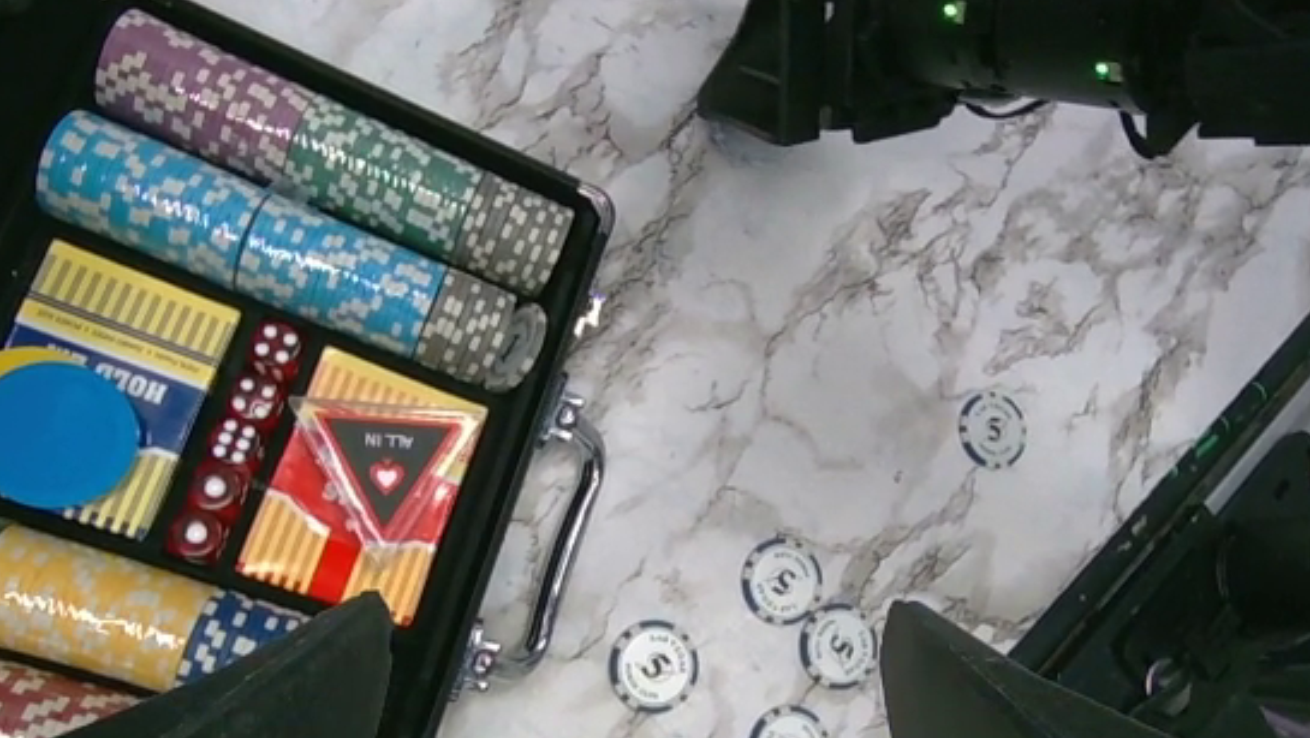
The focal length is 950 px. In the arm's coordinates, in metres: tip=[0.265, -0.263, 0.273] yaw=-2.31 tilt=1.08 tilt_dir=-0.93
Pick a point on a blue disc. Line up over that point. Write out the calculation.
Blue disc: at (49, 431)
Spot straight below the gripper: (463, 652)
Offset right in the image ≈ -0.142 m
Offset up in the image ≈ 0.072 m
Image right, in the arm's axes = (cos(yaw), sin(yaw)) = (cos(-2.31), sin(-2.31)) = (-0.674, -0.739)
Image up, in the arm's axes = (-sin(yaw), cos(yaw)) = (0.739, -0.674)
Move = offset right × image right + offset up × image up = -0.142 × (-0.674, -0.739) + 0.072 × (0.739, -0.674) = (0.149, 0.056) m
New position = tip + move = (0.265, -0.263) + (0.149, 0.056) = (0.414, -0.207) m
Length of the move = √(0.149² + 0.056²) = 0.159 m
Lined up already (within 0.02 m)? 0.159 ≥ 0.02, so no
